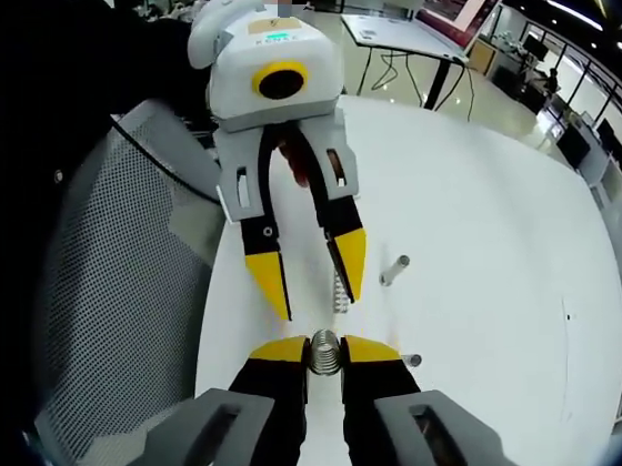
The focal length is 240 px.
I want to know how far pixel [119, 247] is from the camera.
6.6 inches.
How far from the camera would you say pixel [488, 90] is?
96.4 inches.
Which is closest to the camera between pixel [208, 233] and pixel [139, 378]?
Pixel [139, 378].
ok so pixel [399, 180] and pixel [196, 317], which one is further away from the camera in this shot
Pixel [399, 180].
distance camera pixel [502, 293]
9.5 inches.
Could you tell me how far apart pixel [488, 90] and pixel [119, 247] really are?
175.1 inches.
